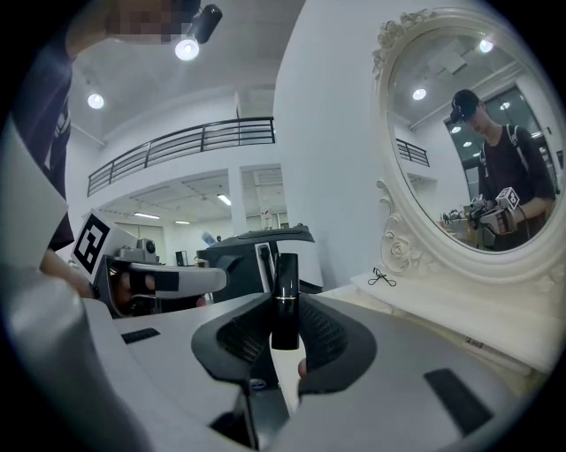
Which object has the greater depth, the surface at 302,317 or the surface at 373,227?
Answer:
The surface at 373,227, I'd say.
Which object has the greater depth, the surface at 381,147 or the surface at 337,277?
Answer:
The surface at 337,277, I'd say.
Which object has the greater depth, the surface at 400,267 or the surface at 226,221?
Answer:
The surface at 226,221, I'd say.
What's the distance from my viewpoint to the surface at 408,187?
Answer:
Maybe 30 cm.
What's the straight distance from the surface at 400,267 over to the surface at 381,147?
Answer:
approx 39 cm
